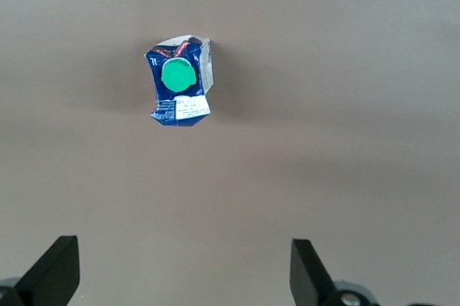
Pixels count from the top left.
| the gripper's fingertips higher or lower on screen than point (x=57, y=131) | lower |
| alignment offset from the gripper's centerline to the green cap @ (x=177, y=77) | left by 2 centimeters, up by 7 centimeters |
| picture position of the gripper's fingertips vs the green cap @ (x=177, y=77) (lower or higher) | lower |
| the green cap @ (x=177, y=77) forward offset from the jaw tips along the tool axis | 21 centimeters |
